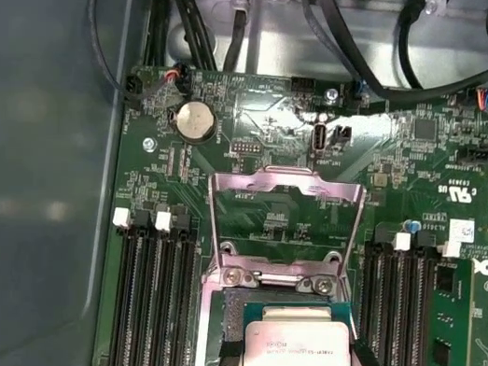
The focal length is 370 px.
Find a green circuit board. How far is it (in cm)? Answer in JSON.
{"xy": [441, 168], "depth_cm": 19.7}
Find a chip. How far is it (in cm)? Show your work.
Pixel: (441, 350)
Opposite edges: (440, 365), (442, 342)
Apparent span = sqrt((442 - 440)**2 + (365 - 342)**2) = 23 px
Real span ~ 1.1 cm
Depth = focal length * real span / apparent span = 370 * 1.1 / 23 = 17.7 cm
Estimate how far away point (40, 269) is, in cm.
14.4
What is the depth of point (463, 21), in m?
0.22
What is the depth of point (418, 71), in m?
0.21
